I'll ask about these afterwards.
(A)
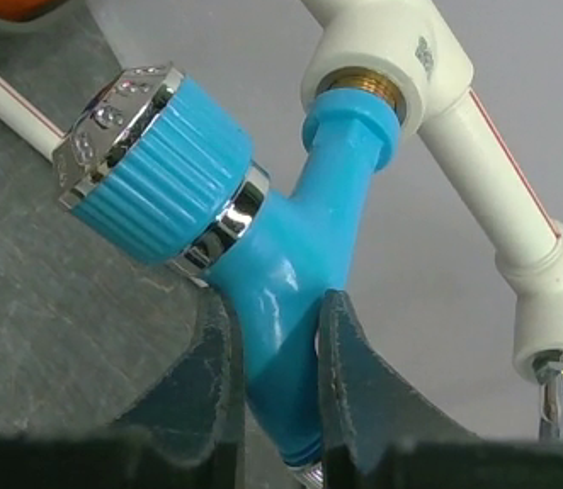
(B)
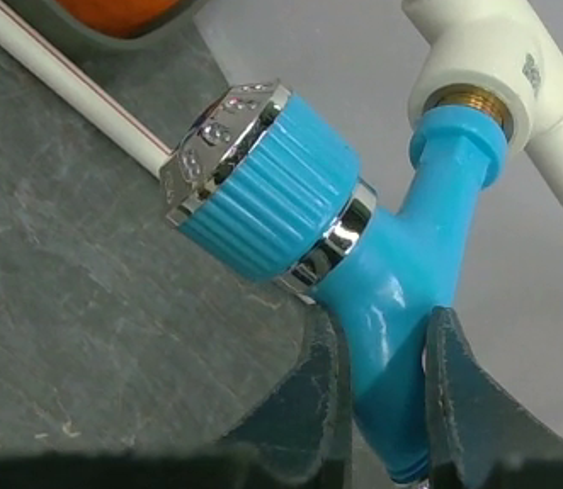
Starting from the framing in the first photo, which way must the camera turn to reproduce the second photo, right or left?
left
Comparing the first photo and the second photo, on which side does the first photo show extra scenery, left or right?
right
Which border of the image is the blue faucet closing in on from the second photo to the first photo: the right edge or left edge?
left edge
